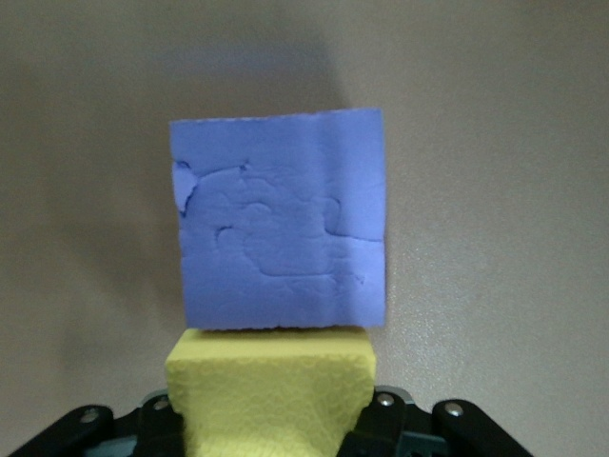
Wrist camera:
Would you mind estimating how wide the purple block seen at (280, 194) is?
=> approximately 0.057 m
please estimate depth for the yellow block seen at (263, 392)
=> approximately 0.103 m
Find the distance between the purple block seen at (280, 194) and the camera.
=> approximately 0.101 m
